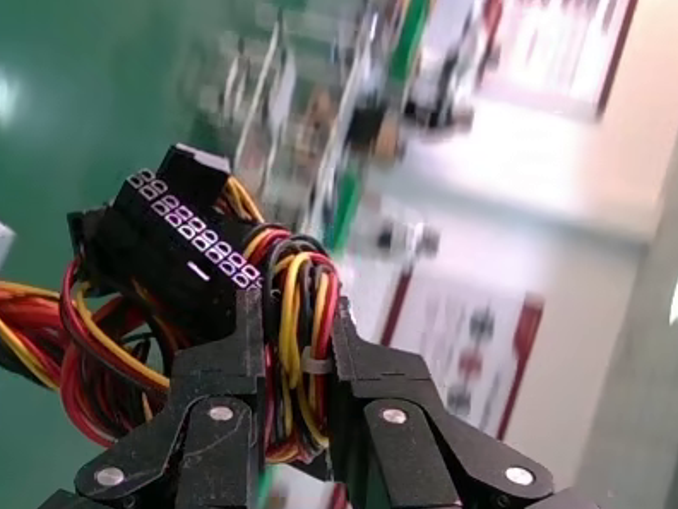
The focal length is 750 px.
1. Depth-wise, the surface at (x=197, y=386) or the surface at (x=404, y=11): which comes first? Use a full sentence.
Out of the surface at (x=197, y=386) and the surface at (x=404, y=11), closest to the camera is the surface at (x=197, y=386).
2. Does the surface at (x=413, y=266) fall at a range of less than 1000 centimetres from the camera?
yes
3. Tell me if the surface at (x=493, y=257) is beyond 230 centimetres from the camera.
yes
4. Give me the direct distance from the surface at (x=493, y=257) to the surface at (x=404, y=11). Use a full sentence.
The straight-line distance between the surface at (x=493, y=257) and the surface at (x=404, y=11) is 178 centimetres.
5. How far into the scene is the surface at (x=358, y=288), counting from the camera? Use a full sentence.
The depth of the surface at (x=358, y=288) is 533 centimetres.
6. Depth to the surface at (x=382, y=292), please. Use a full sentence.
From the lens, the surface at (x=382, y=292) is about 534 centimetres away.
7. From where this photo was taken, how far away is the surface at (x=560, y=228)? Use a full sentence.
The surface at (x=560, y=228) appears at a camera distance of 538 centimetres.
